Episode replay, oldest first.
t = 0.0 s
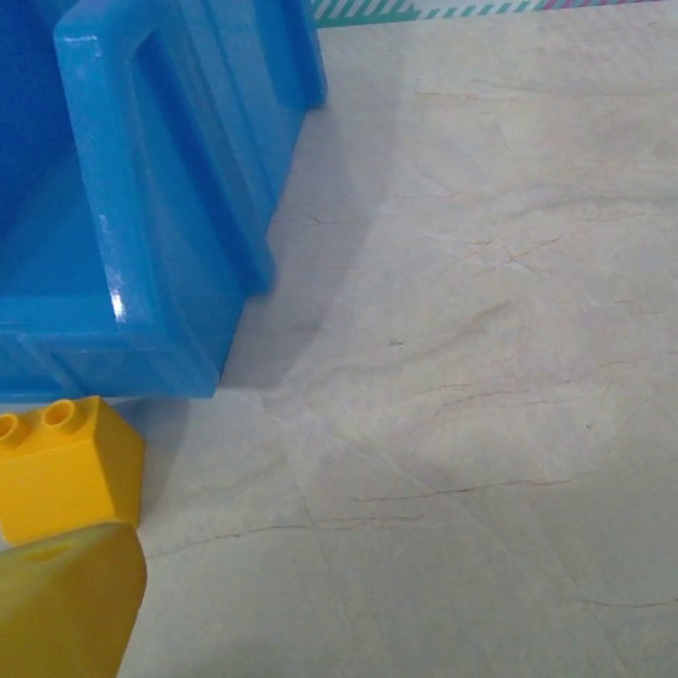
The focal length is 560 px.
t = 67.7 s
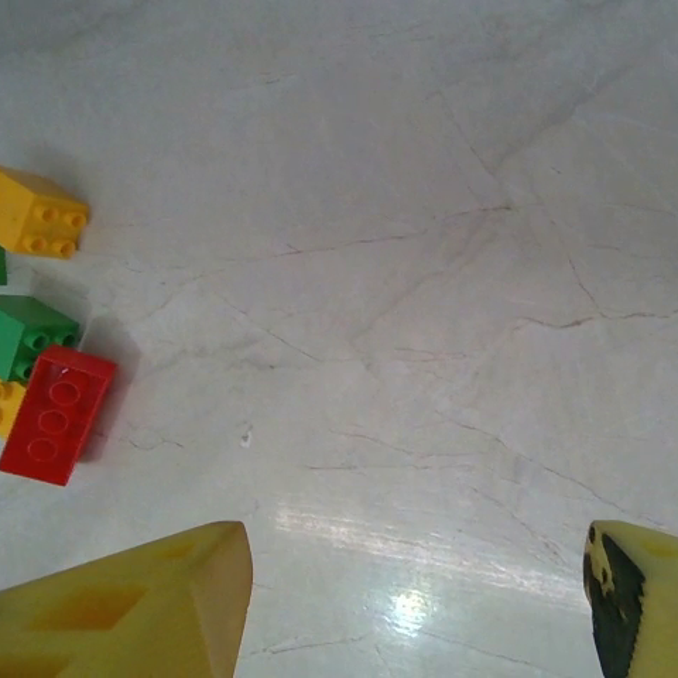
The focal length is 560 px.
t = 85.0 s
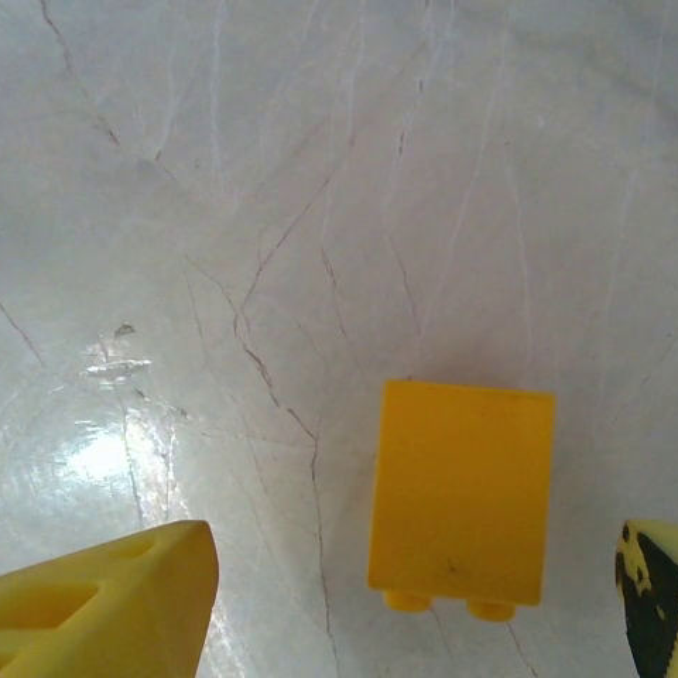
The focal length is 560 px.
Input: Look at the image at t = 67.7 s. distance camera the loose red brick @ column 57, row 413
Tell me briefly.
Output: It's 10.6 inches away.
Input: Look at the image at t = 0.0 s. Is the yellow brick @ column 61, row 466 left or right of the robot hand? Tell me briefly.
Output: Left, that's it.
